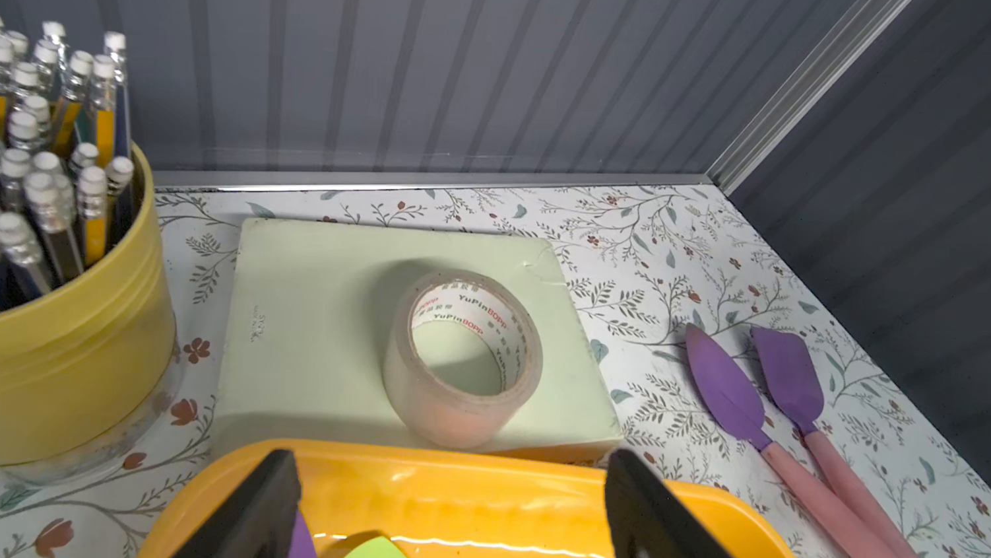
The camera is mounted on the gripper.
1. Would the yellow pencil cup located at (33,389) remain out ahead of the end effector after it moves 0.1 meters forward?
no
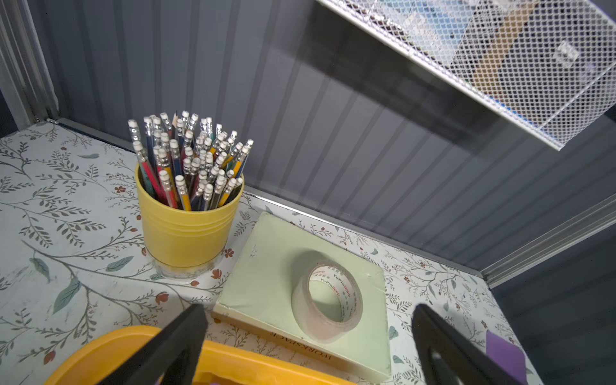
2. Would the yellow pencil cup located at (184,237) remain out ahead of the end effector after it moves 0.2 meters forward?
no
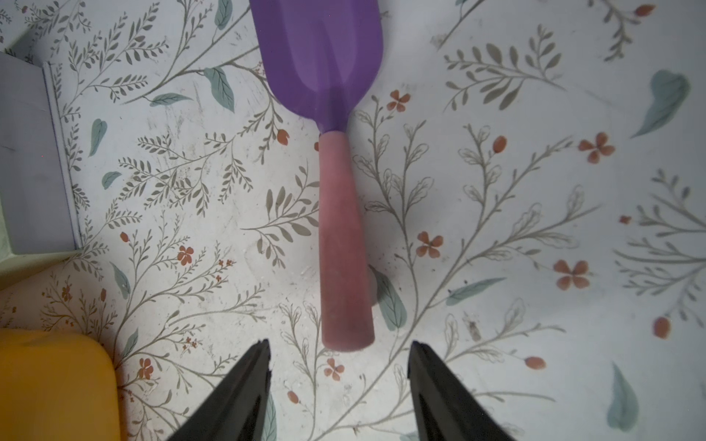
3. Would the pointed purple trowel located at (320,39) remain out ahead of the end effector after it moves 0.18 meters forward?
no
